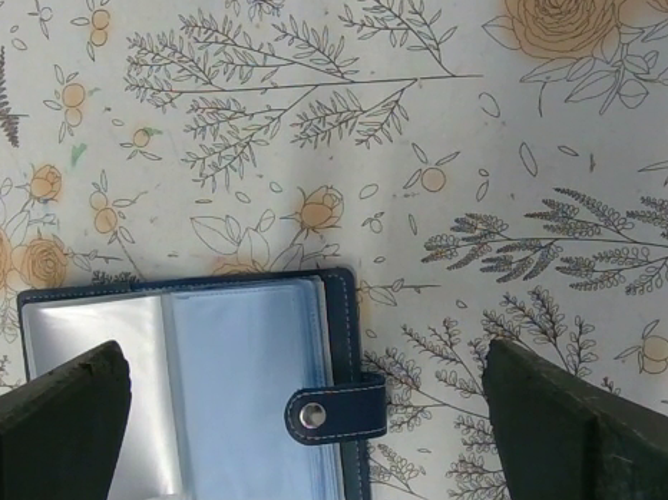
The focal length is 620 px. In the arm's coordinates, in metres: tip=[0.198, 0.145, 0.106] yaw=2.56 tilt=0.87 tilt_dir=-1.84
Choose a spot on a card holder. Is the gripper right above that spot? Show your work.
Card holder: at (331, 416)
Spot straight below the gripper: (399, 311)
Error right in the image ≈ -0.019 m
Error up in the image ≈ -0.038 m
Image right, in the arm's axes = (cos(yaw), sin(yaw)) = (cos(2.56), sin(2.56)) = (-0.836, 0.549)
Image up, in the arm's axes = (-sin(yaw), cos(yaw)) = (-0.549, -0.836)
Move = error right · image right + error up · image up = -0.019 · (-0.836, 0.549) + (-0.038) · (-0.549, -0.836) = (0.037, 0.021) m
Target = tip + move = (0.198, 0.145) + (0.037, 0.021) = (0.235, 0.166) m
Distance to move = √(0.037² + 0.021²) = 0.043 m
Lined up (within 0.02 m)? 0.043 ≥ 0.02, so no
